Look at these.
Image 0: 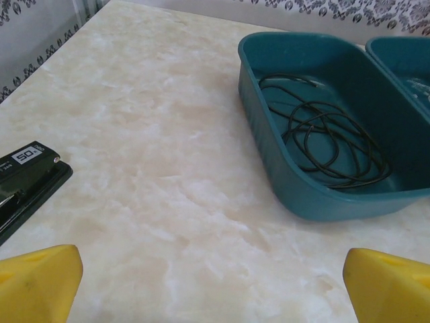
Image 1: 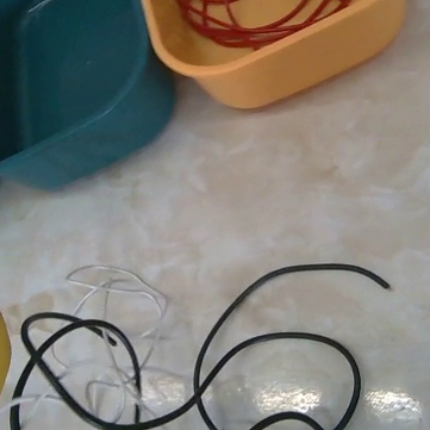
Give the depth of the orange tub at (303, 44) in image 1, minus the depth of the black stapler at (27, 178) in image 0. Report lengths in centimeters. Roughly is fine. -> 4 cm
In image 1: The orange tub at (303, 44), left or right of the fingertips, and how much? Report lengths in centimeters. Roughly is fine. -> right: 4 cm
